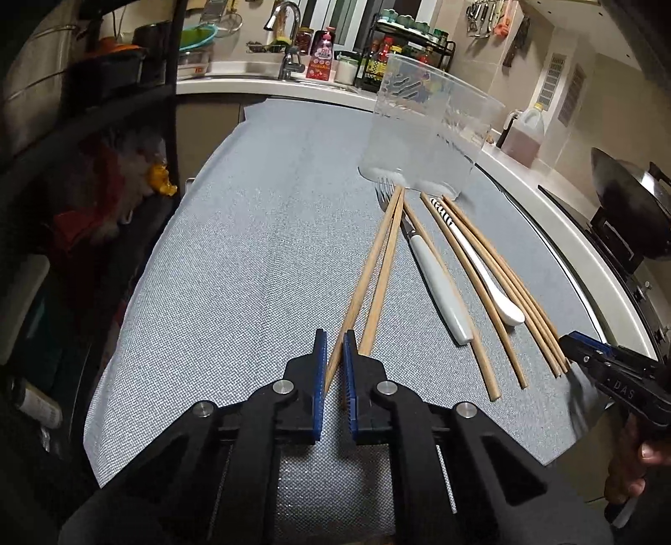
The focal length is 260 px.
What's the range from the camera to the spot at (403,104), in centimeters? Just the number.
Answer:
22.9
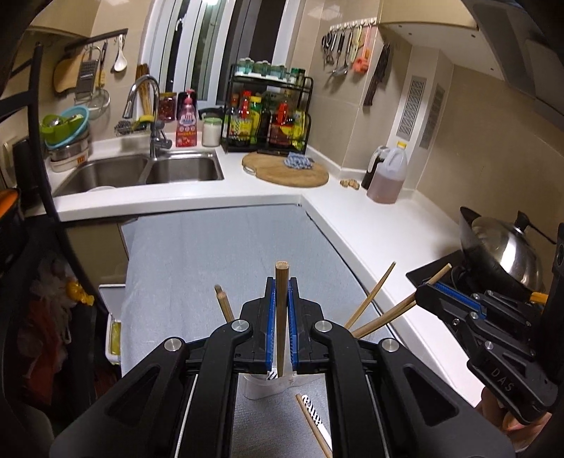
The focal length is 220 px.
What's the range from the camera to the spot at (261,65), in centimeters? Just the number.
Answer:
75.9
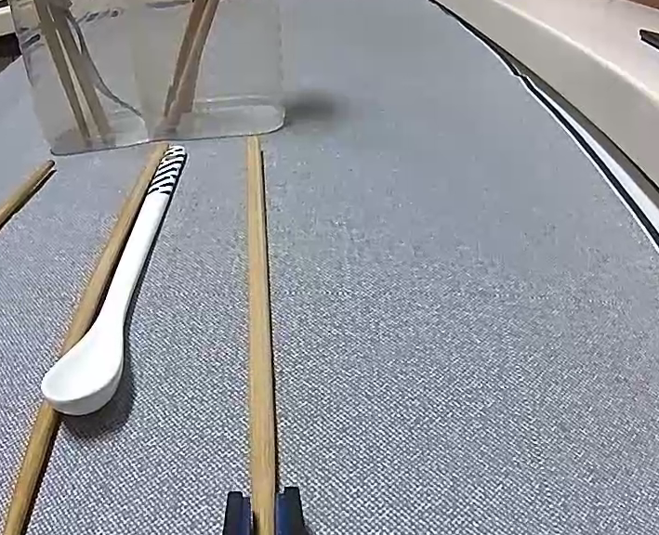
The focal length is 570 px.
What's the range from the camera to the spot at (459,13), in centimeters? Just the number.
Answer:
54.3
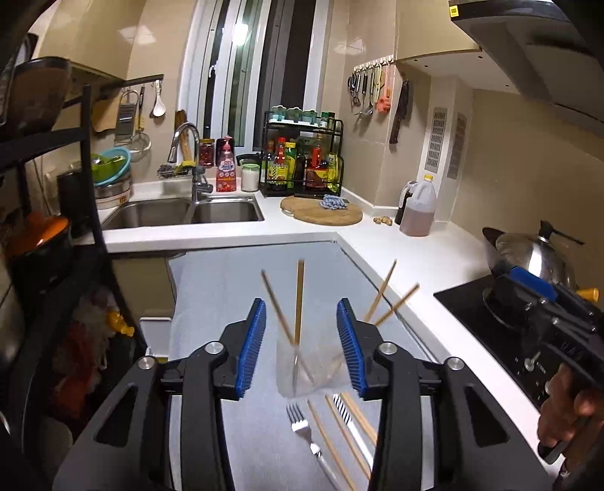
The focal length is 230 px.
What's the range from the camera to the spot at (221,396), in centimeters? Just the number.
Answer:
6.2
